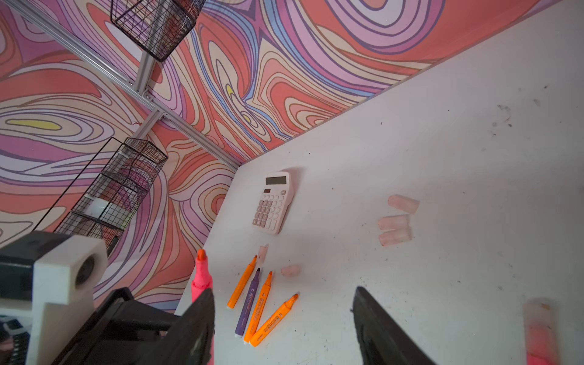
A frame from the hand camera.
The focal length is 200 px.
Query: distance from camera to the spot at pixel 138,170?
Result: 0.711 m.
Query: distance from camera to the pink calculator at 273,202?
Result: 0.521 m.
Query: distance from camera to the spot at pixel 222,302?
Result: 0.499 m.
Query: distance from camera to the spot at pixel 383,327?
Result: 0.067 m.
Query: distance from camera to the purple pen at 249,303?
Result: 0.417 m.
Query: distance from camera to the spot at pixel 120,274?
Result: 0.648 m.
